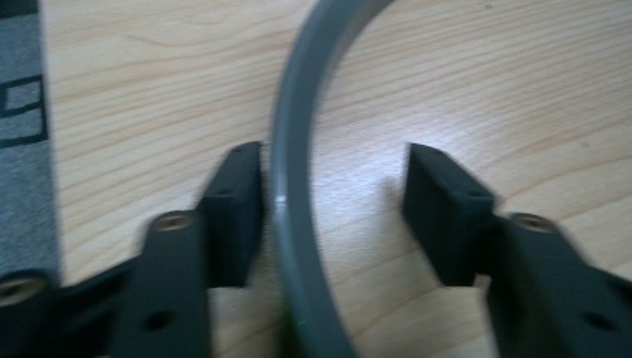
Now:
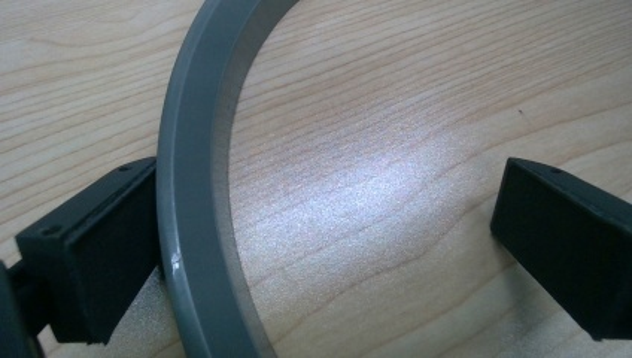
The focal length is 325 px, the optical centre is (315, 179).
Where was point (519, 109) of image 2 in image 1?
[584, 142]
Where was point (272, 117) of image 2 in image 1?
[352, 130]
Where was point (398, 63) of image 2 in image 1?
[471, 87]
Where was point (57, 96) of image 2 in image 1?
[156, 93]
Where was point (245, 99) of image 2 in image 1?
[326, 111]
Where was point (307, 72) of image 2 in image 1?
[385, 89]
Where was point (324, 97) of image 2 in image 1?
[400, 115]
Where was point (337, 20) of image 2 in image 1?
[414, 38]
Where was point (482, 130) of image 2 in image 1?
[546, 159]
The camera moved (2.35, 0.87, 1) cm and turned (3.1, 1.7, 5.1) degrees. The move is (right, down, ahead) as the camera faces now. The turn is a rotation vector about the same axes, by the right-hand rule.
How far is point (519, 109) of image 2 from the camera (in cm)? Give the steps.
Same point in image 1: (584, 142)
Lens distortion: small
Corrected for the turn = (584, 142) rotated by (-3.1, -1.7, -5.1) degrees = (563, 138)
Shift in x = 563 - 519 = 44 px
Pixels from centre = 563 - 315 = 248 px
Depth = (focal length * move right - pixels from centre * move ahead) / shift = (325 * 2.35 - 248 * 1) / 44 = (763.75 - 248) / 44 = 515.75 / 44 = 11.7 cm
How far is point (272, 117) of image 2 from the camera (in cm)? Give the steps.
Same point in image 1: (352, 130)
Lens distortion: small
Corrected for the turn = (352, 130) rotated by (-3.1, -1.7, -5.1) degrees = (338, 145)
Shift in x = 338 - 272 = 66 px
Pixels from centre = 338 - 315 = 23 px
Depth = (focal length * move right - pixels from centre * move ahead) / shift = (325 * 2.35 - 23 * 1) / 66 = (763.75 - 23) / 66 = 740.75 / 66 = 11.2 cm
